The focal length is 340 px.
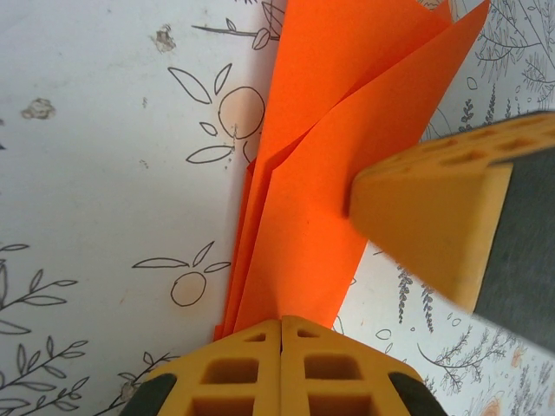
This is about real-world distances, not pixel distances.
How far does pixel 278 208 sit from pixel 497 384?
0.728 ft

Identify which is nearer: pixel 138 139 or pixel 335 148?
pixel 138 139

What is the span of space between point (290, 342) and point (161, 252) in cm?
3.4

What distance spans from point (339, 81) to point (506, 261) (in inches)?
2.32

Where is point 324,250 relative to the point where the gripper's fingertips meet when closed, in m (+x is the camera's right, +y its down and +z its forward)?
(0.013, -0.023, 0.005)

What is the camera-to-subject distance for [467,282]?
7.7 cm

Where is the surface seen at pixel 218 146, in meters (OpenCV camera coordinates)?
(-0.012, -0.014, 0.077)

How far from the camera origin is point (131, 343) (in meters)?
0.072

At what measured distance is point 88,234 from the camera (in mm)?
64

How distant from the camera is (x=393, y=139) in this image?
108 millimetres

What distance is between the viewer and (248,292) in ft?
0.281

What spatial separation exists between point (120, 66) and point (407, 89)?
8.4cm

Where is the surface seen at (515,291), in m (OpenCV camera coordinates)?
(0.054, 0.019, 0.076)

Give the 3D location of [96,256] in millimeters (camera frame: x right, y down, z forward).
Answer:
(-34, 9, 65)

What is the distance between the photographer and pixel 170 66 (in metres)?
0.068

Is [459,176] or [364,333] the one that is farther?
[364,333]

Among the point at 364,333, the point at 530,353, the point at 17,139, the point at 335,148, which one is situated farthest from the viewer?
the point at 530,353

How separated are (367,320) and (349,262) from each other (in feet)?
0.093

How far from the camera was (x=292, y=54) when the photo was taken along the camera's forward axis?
0.081 metres

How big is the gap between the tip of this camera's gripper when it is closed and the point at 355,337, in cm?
3.7

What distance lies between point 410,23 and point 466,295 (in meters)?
0.081

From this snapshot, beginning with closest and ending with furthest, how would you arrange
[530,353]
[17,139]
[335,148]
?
[17,139]
[335,148]
[530,353]

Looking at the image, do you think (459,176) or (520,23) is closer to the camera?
(459,176)

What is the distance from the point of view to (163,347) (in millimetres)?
76

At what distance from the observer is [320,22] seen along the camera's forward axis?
0.084 m

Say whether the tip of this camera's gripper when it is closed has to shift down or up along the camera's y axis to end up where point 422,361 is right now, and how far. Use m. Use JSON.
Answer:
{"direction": "down", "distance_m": 0.033}

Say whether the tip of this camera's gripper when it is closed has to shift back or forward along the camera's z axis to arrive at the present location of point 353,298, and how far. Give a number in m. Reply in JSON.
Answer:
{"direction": "forward", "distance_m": 0.020}
